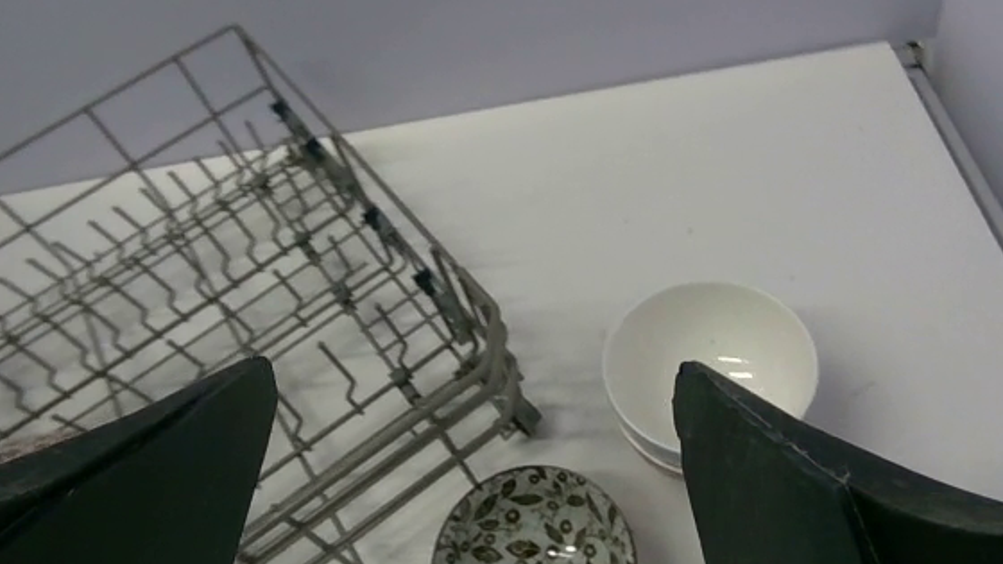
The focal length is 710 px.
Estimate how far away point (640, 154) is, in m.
0.639
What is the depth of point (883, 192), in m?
0.553
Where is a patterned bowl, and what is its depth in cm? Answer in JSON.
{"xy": [534, 557], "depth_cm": 43.6}
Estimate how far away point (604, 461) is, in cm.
47.5
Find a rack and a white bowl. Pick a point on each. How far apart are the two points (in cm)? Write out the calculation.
Rack: at (124, 283), depth: about 66.3 cm
White bowl: at (733, 328), depth: about 44.2 cm
Offset in the image plane: about 50.1 cm
Depth offset = 66.3 - 44.2 = 22.1 cm
Distance = sqrt(offset in the image plane^2 + depth offset^2) = sqrt(50.1^2 + 22.1^2) = 54.8 cm
